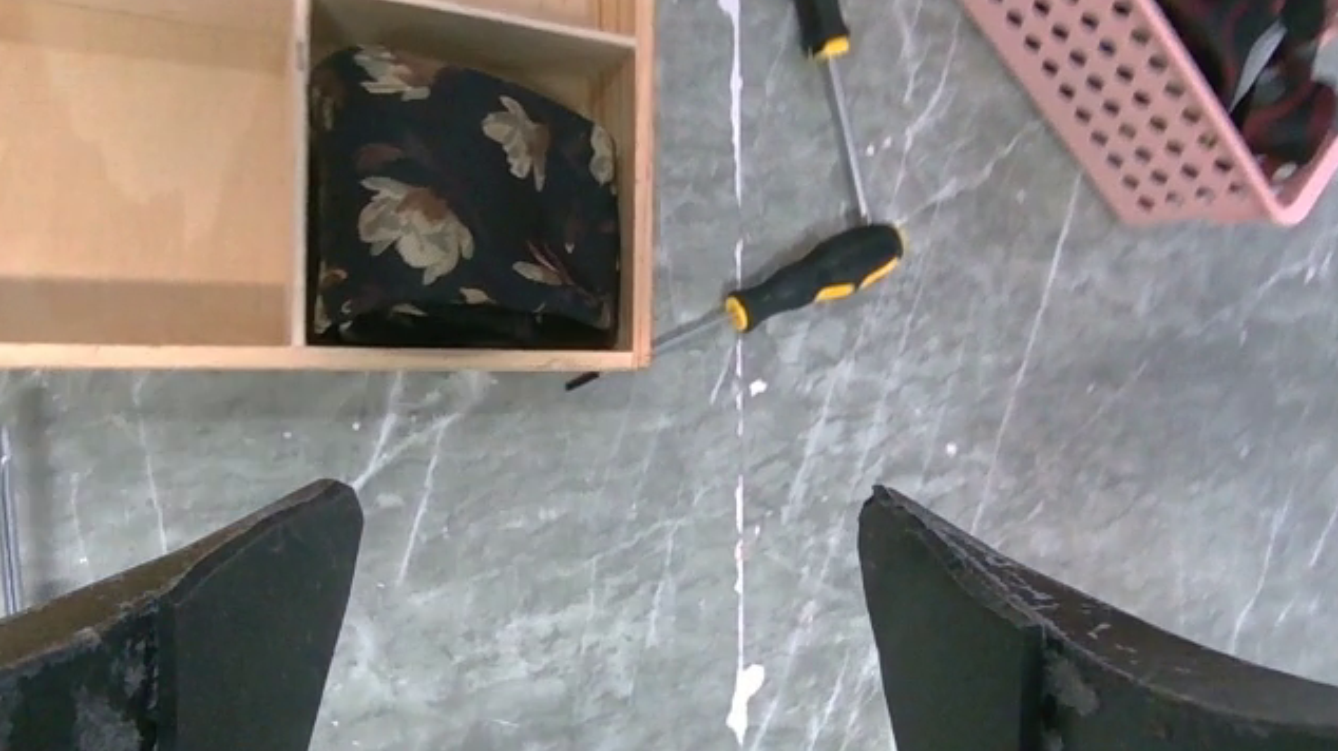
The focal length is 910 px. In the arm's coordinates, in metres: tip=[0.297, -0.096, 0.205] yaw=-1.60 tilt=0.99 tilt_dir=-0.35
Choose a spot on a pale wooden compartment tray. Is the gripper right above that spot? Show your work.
Pale wooden compartment tray: at (36, 45)
Spot straight below the gripper: (391, 452)
Gap right in the picture ≈ -0.111 m
Gap up in the picture ≈ 0.124 m
Picture right, in the arm's axes = (cos(yaw), sin(yaw)) = (cos(-1.60), sin(-1.60)) = (-0.029, -1.000)
Picture up, in the arm's axes = (-sin(yaw), cos(yaw)) = (1.000, -0.029)
Move = gap right * picture right + gap up * picture up = -0.111 * (-0.029, -1.000) + 0.124 * (1.000, -0.029) = (0.127, 0.107) m
New position = tip + move = (0.297, -0.096) + (0.127, 0.107) = (0.424, 0.011) m
Distance to move = sqrt(0.127^2 + 0.107^2) = 0.166 m
Lined up (within 0.02 m)? 0.166 >= 0.02, so no
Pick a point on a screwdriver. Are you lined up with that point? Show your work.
Screwdriver: at (851, 260)
Spot straight below the gripper: (391, 452)
Gap right in the picture ≈ 0.180 m
Gap up in the picture ≈ 0.079 m
Picture right, in the arm's axes = (cos(yaw), sin(yaw)) = (cos(-1.60), sin(-1.60)) = (-0.029, -1.000)
Picture up, in the arm's axes = (-sin(yaw), cos(yaw)) = (1.000, -0.029)
Move = gap right * picture right + gap up * picture up = 0.180 * (-0.029, -1.000) + 0.079 * (1.000, -0.029) = (0.074, -0.182) m
New position = tip + move = (0.297, -0.096) + (0.074, -0.182) = (0.371, -0.278) m
Distance to move = sqrt(0.074^2 + (-0.182)^2) = 0.196 m
Lined up (within 0.02 m)? 0.196 >= 0.02, so no
